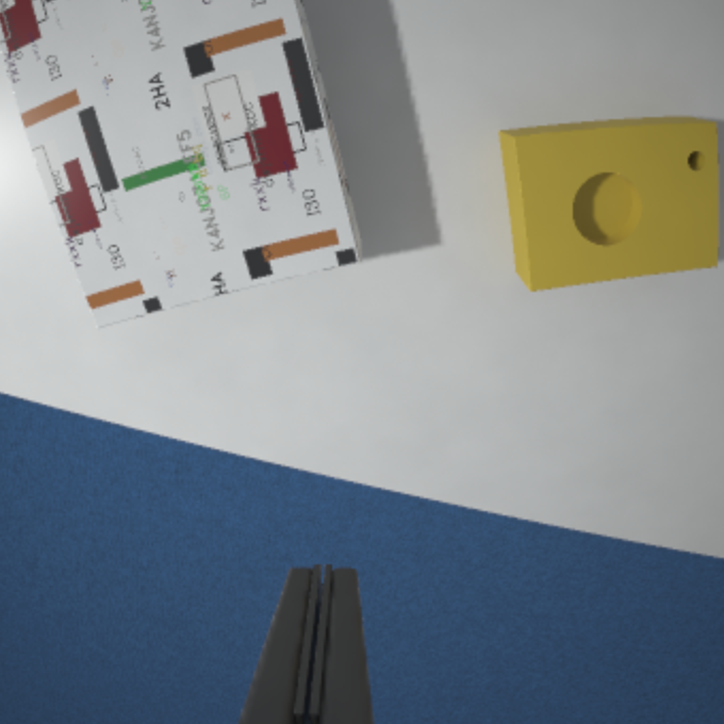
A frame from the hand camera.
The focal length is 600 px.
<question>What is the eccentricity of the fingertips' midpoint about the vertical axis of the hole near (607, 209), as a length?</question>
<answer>13.6 cm.</answer>
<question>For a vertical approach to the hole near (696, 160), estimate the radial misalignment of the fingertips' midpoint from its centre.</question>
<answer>19.0 cm.</answer>
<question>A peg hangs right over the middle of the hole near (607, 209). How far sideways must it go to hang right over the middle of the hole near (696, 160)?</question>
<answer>5.6 cm.</answer>
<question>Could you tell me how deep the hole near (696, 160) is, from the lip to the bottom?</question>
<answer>1.3 cm.</answer>
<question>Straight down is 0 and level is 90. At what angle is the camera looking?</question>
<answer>26°.</answer>
